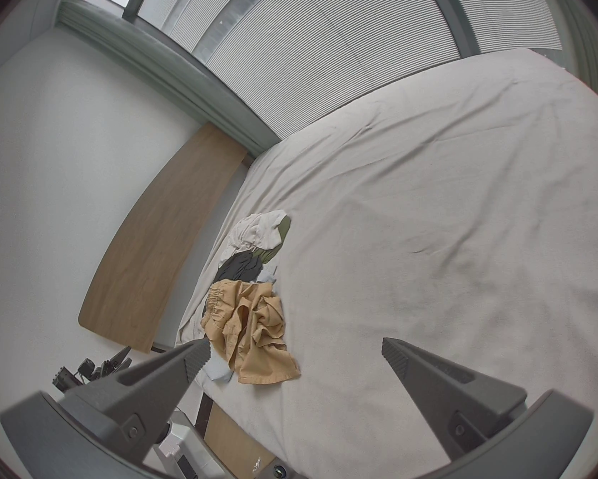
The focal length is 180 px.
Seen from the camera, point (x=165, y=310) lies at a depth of 80.9 cm.
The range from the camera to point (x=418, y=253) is 30.0 cm.
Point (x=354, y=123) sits 70.9 cm from the camera.
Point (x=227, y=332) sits 42.2 cm from the camera.
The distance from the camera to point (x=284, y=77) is 94.7 cm.
